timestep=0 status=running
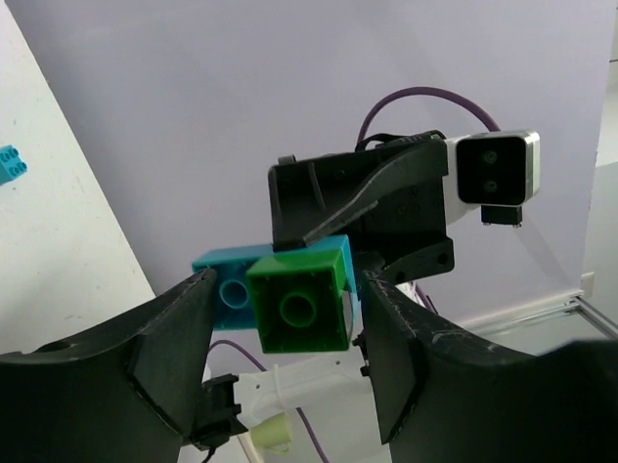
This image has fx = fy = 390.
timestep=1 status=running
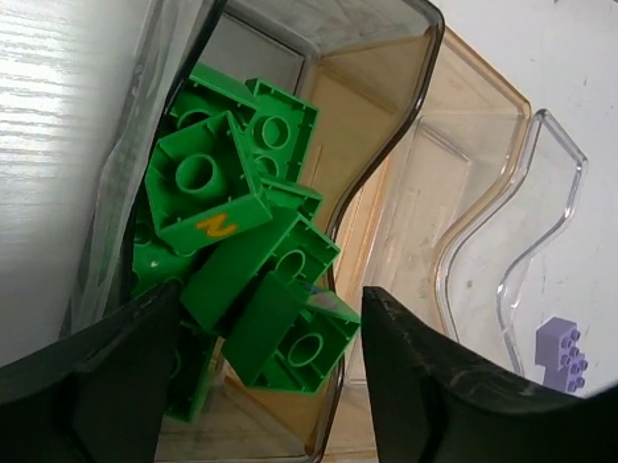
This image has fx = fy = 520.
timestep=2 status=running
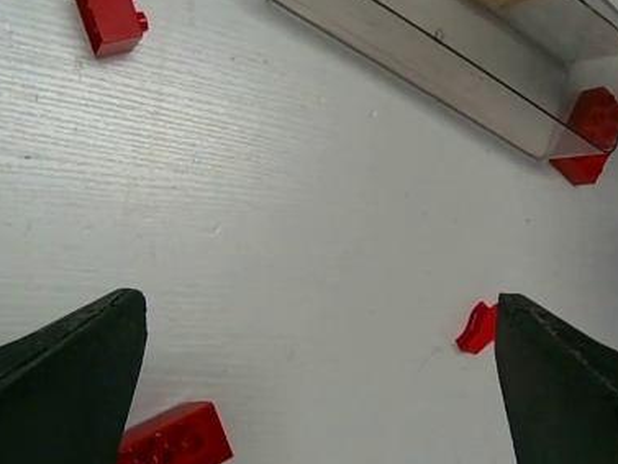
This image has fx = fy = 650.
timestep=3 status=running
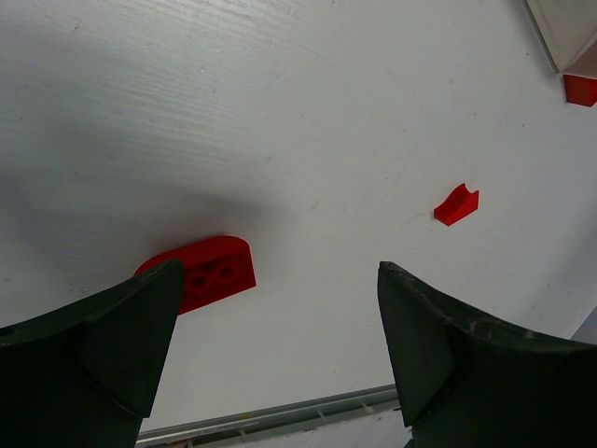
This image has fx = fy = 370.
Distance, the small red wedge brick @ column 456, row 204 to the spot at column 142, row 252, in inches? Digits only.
9.2

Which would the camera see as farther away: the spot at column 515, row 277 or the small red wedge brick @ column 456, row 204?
spot at column 515, row 277

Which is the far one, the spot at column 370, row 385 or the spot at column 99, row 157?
spot at column 370, row 385

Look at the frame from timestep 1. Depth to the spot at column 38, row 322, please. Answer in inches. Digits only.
6.8

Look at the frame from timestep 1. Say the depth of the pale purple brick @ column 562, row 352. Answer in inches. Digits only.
16.8

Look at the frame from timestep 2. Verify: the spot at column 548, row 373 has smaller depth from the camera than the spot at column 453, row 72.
Yes

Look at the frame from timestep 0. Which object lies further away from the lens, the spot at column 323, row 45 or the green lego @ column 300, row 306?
spot at column 323, row 45

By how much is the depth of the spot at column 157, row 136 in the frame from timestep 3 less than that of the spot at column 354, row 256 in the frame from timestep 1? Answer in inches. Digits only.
3.6

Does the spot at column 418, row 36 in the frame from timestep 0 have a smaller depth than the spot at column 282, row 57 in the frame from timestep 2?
No

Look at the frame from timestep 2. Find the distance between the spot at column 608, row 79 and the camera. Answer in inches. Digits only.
16.6

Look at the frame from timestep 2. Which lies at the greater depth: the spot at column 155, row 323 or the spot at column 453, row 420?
spot at column 453, row 420

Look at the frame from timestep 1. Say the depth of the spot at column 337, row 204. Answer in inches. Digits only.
7.6

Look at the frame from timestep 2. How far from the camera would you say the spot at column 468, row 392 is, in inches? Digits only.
16.6

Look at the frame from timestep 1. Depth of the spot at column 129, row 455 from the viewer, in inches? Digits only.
4.0

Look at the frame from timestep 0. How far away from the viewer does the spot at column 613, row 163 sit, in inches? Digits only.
36.0

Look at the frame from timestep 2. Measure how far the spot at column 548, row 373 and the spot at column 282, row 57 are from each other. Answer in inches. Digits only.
11.5

